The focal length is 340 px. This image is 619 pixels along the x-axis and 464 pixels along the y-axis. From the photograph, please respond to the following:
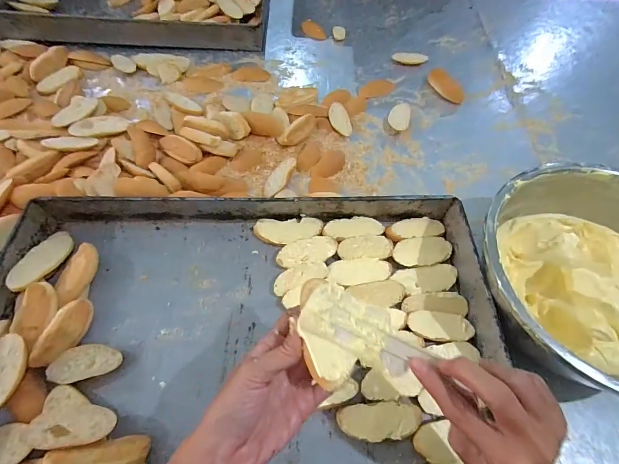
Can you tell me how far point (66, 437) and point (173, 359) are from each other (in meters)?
0.124

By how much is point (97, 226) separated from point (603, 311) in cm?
68.8

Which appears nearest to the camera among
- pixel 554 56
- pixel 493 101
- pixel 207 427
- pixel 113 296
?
pixel 207 427

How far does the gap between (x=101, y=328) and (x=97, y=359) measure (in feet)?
0.153

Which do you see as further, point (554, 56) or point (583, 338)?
point (554, 56)

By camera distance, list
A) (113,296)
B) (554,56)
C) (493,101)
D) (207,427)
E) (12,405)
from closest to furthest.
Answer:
(207,427) → (12,405) → (113,296) → (493,101) → (554,56)

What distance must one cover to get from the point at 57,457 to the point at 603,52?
1.265 metres

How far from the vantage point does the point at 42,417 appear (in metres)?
0.374

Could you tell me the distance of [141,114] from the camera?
65.4 cm

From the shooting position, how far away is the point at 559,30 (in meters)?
0.868

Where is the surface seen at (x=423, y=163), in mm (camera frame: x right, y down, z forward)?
(204, -123, 613)

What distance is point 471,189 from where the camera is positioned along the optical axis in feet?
1.914

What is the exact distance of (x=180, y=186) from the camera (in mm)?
543

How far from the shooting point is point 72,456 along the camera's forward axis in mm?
346

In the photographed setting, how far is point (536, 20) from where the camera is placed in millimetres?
886

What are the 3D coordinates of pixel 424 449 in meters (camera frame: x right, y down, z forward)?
(0.127, 0.240, 0.379)

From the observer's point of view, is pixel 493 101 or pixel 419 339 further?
pixel 493 101

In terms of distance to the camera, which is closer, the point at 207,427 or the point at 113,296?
the point at 207,427

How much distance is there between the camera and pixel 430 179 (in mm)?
594

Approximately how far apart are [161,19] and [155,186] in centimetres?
46.9

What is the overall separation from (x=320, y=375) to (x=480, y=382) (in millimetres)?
111

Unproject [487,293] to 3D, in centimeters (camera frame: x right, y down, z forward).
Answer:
(21.9, 7.6, 42.2)

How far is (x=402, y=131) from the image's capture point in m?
0.653
